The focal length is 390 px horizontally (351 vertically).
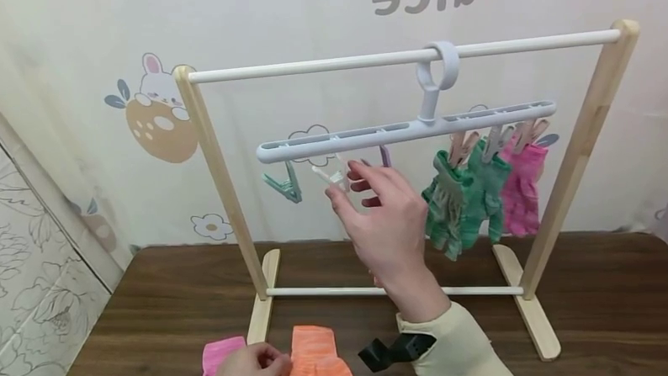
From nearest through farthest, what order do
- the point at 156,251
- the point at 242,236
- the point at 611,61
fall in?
the point at 611,61 → the point at 242,236 → the point at 156,251

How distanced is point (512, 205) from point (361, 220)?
322mm

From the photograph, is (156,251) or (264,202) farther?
(156,251)

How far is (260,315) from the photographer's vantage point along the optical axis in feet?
2.144

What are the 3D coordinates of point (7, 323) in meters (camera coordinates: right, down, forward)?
(-0.430, 0.199, 0.486)

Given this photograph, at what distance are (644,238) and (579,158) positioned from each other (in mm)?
371

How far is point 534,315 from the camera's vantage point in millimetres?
619

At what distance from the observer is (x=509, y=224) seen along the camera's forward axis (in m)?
0.616

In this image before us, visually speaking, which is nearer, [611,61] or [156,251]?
[611,61]

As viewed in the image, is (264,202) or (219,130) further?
(264,202)

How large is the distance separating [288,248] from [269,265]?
0.183ft

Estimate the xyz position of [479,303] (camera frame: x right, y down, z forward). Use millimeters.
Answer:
(236, 209, 666)

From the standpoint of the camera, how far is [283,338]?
61.1cm

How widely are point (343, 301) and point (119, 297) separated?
419 millimetres

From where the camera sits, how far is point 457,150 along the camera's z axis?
49.1 cm

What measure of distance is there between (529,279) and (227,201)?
0.462 m

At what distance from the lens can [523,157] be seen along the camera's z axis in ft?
1.799

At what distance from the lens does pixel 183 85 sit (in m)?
0.400

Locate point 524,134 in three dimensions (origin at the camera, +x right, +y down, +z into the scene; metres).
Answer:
(0.243, -0.077, 0.524)

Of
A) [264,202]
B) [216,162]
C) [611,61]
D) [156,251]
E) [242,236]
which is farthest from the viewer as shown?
[156,251]

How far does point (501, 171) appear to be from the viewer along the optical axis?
0.516 meters

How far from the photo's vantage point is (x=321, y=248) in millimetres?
794

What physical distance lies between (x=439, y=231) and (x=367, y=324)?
202 millimetres
